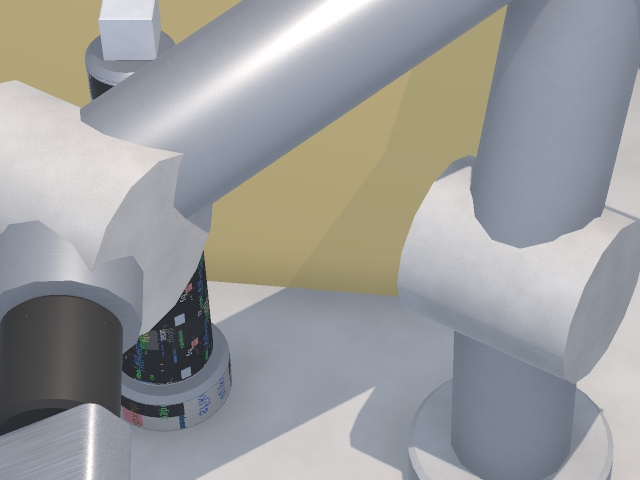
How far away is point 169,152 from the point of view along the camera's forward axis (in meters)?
0.900

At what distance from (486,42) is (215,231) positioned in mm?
259

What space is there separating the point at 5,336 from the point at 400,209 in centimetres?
45.1

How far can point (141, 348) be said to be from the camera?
3.926 ft

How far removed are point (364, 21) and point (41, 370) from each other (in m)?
0.231

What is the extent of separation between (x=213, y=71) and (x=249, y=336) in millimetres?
424

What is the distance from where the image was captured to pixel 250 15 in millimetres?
916

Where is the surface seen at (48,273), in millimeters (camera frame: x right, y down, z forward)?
(-126, 16, 866)

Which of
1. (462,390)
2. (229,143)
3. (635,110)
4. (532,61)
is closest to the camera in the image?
(229,143)

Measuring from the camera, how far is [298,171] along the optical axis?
125.6cm

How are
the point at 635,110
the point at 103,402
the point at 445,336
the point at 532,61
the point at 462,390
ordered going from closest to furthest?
the point at 103,402 → the point at 532,61 → the point at 462,390 → the point at 445,336 → the point at 635,110

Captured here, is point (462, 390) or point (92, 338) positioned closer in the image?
point (92, 338)

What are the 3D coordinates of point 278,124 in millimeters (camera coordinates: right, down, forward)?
(-20, -57, 914)

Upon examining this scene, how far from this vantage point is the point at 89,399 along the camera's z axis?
33.14 inches

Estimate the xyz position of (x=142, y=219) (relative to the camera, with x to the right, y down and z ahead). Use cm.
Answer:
(-8.5, -1.0, 89.2)

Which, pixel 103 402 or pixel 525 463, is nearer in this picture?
pixel 103 402

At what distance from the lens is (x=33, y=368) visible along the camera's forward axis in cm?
84.6

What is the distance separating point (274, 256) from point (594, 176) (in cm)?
35.6

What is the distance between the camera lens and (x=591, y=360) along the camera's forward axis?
107.6 centimetres

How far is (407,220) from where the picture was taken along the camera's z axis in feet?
4.178

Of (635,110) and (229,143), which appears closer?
(229,143)

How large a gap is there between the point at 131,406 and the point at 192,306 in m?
0.091

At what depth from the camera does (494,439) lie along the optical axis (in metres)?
1.131
